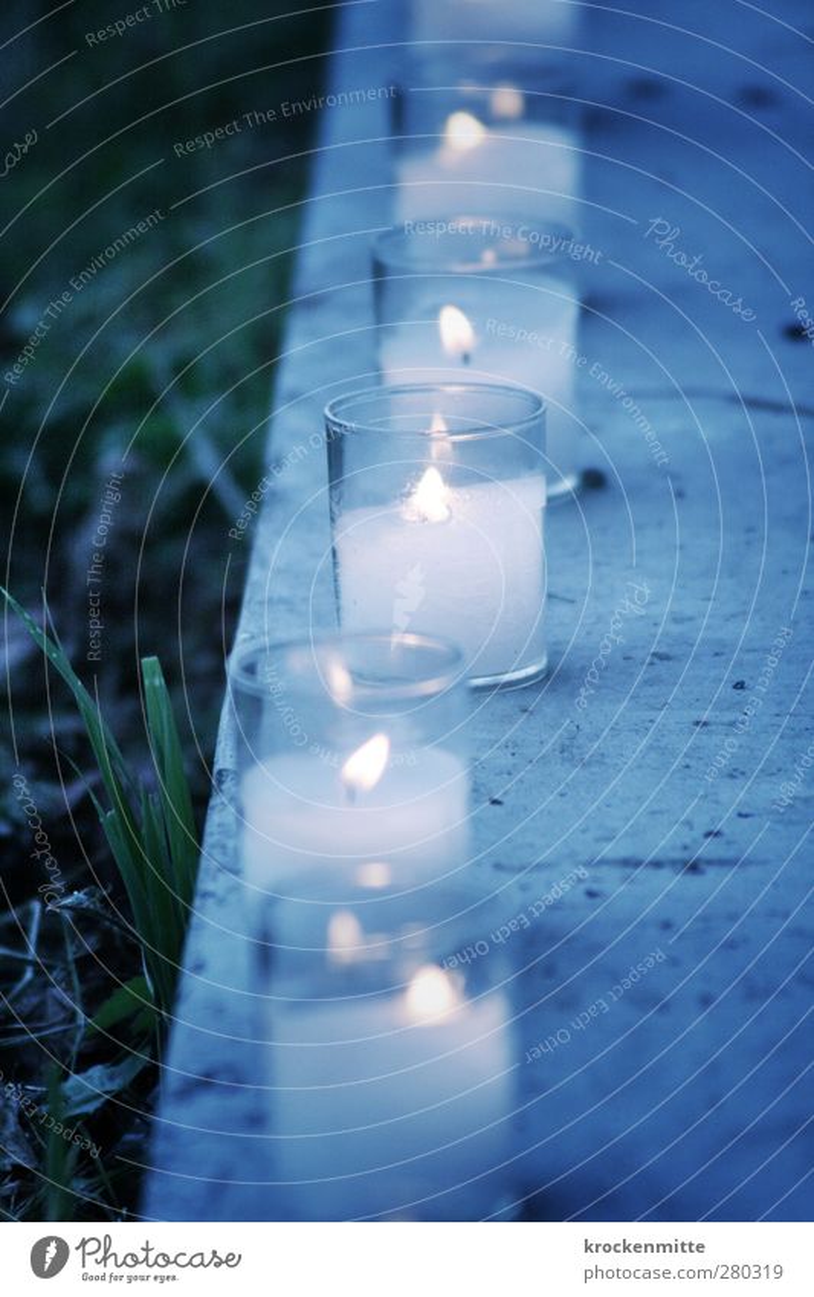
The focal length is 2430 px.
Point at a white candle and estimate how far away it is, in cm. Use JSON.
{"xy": [391, 1102], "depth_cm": 48.4}
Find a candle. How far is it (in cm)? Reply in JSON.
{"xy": [443, 520], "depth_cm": 59.1}
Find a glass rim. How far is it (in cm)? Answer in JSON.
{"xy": [336, 643], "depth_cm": 51.2}
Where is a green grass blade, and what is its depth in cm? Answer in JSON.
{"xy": [170, 779], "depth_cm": 62.2}
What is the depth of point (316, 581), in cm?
70.1
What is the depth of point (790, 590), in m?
0.68
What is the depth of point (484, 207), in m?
0.78
